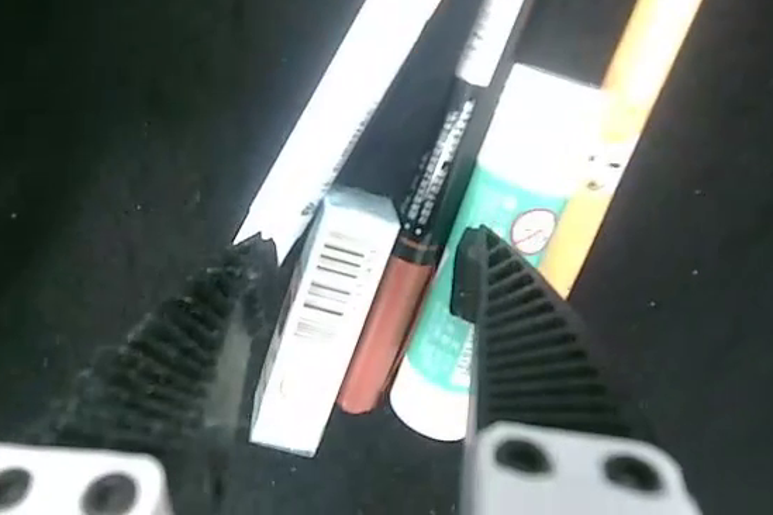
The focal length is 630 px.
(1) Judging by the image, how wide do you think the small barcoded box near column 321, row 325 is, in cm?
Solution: Approximately 1.8 centimetres.
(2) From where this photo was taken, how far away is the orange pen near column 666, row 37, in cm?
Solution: I'd say 12.8 centimetres.
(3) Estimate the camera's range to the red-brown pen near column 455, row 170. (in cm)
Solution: 13.7 centimetres, roughly.
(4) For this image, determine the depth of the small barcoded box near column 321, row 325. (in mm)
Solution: The camera is 137 millimetres from the small barcoded box near column 321, row 325.
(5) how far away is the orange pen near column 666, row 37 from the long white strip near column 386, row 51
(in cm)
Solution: I'd say 5.6 centimetres.
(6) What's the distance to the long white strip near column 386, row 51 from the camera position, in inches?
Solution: 5.0 inches, roughly.
